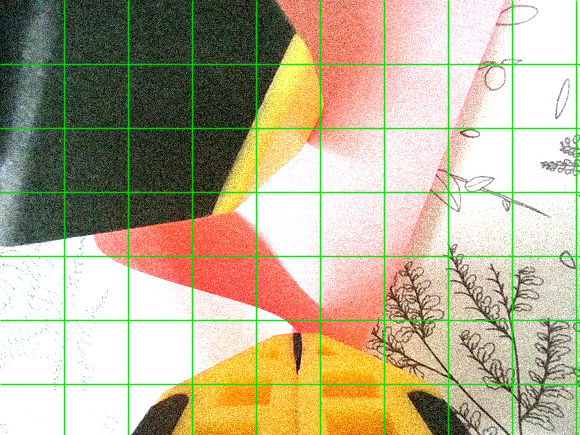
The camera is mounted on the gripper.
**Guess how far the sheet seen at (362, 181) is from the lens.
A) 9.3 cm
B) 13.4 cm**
A)

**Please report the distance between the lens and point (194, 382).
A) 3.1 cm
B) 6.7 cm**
B)

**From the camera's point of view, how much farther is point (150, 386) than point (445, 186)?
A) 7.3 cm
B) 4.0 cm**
B)

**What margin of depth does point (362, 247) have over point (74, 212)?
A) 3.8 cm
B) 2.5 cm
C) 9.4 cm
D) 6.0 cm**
A)

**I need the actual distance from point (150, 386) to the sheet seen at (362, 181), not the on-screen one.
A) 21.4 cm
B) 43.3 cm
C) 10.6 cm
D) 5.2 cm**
C)

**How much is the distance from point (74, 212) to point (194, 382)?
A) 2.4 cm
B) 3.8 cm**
B)

